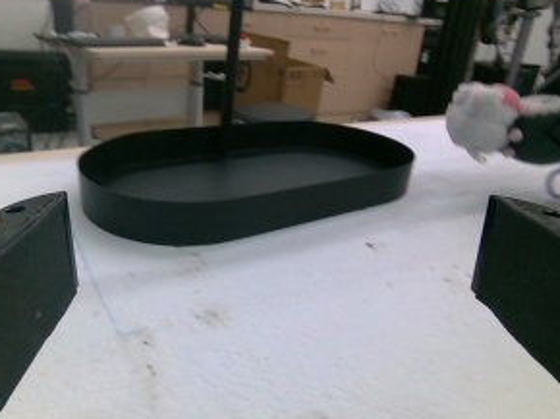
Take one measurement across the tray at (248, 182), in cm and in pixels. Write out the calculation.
Real size ~ 25.4 cm
Opposite edges: (79, 194), (411, 170)
Apparent size = sqrt((411 - 79)**2 + (194 - 170)**2) = 333 px
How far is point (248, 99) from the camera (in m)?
2.582
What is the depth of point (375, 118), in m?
2.524
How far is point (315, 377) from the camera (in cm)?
17.2
